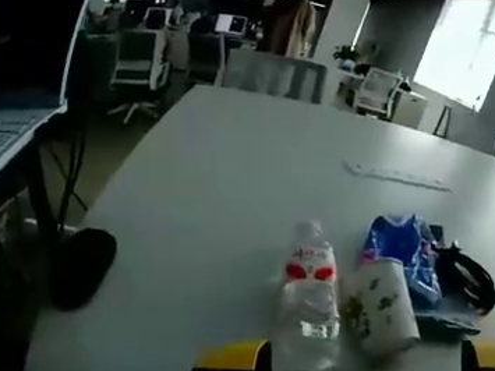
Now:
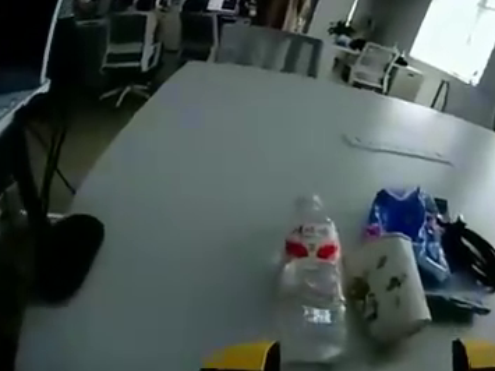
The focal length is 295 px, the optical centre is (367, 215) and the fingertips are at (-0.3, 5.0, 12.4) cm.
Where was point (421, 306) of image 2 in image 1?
[411, 325]
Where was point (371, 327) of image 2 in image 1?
[363, 343]
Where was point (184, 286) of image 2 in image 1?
[190, 300]
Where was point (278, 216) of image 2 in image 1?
[279, 238]
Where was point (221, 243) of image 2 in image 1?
[225, 262]
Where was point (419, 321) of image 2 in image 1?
[409, 339]
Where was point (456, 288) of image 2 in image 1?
[447, 310]
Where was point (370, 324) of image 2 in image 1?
[362, 340]
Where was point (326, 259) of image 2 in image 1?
[323, 281]
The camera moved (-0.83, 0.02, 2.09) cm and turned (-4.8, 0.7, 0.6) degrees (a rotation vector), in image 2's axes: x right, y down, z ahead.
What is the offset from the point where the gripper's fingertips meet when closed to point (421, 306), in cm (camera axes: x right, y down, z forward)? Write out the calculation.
Same point in image 1: (411, 325)
Lens distortion: small
With the camera's turn undone = (411, 325) rotated by (4.8, -0.7, -0.6) degrees = (407, 297)
Parallax in x = 407 - 421 = -14 px
Pixels from centre = 407 - 367 = 40 px
Depth = (focal length · move right - pixels from centre · move ahead) / parallax = (295 · (-0.83) - 40 · 2.09) / (-14) = (-244.85 - 83.6) / (-14) = -328.45 / (-14) = 23.5 cm
Right of the camera ≈ 4.5 cm
Down from the camera ≈ 7.6 cm
Offset = (right, down, depth) - fingertips = (4.5, 7.6, 23.5) - (-0.3, 5.0, 12.4) = (4.8, 2.6, 11.1) cm
Between the fingers? no
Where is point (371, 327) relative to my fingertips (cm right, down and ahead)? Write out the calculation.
Same point in image 1: (363, 343)
Lens distortion: too large to triangulate
Depth by eye ≈ 22.7 cm
Right of the camera ≈ 0.3 cm
Down from the camera ≈ 9.0 cm
Offset = (right, down, depth) - fingertips = (0.3, 9.0, 22.7) - (-0.3, 5.0, 12.4) = (0.6, 4.0, 10.3) cm
Between the fingers? no
